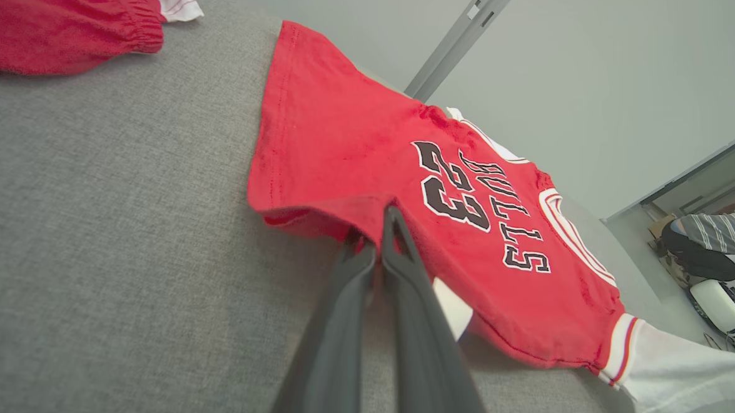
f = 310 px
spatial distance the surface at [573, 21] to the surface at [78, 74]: 83cm
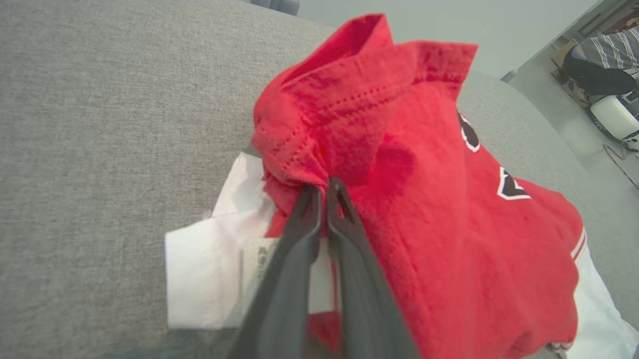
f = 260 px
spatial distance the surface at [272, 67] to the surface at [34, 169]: 14cm
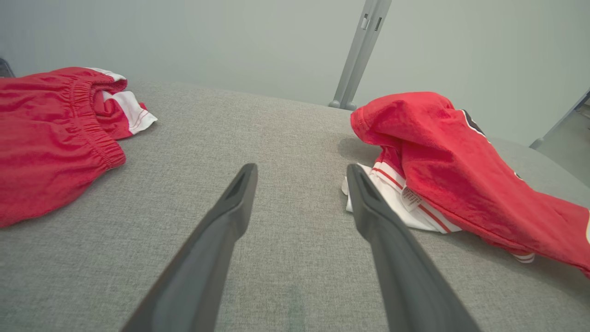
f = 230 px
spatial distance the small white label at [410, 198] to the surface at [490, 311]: 11cm
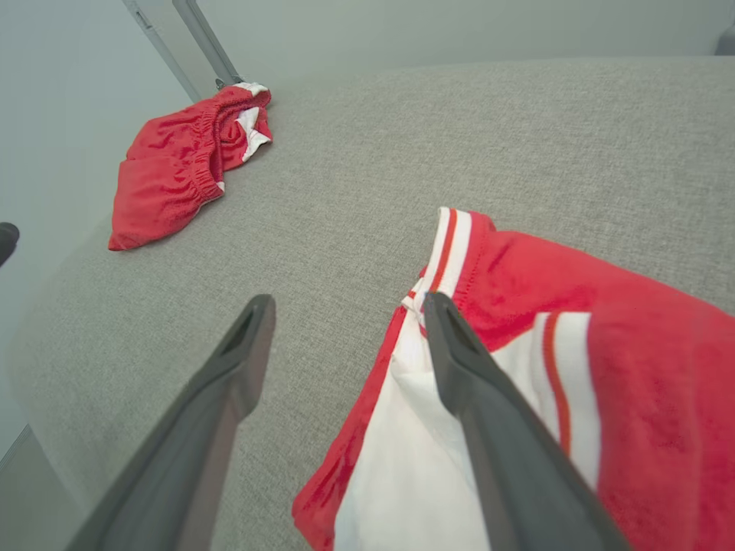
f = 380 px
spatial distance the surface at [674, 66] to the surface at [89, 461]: 46cm
